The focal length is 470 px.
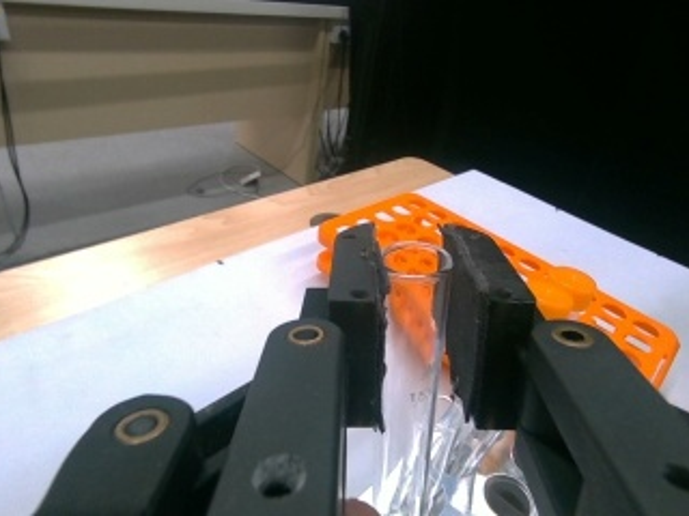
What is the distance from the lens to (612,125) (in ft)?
3.412

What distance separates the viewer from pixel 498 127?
1.275m

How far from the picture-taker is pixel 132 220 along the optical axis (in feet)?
5.387

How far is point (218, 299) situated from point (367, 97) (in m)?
1.220

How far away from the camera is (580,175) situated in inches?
44.13

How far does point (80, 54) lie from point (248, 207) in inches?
42.73

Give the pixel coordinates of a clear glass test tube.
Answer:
[414, 282]

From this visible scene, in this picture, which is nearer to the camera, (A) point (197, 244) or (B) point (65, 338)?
(B) point (65, 338)

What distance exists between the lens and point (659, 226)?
100.9cm

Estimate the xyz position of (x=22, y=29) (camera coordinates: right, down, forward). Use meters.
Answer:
(-0.785, -0.561, 1.163)

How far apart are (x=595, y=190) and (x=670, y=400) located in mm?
901

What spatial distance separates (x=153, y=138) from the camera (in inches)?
87.59

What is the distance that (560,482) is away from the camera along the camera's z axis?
70mm

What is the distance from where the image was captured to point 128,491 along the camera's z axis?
0.051 metres

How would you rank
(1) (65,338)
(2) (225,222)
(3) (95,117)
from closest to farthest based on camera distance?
(1) (65,338), (2) (225,222), (3) (95,117)

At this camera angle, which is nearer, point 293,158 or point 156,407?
point 156,407

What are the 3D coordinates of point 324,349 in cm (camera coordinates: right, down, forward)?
(-0.3, 1.4, 7.2)

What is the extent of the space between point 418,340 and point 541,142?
1236 mm
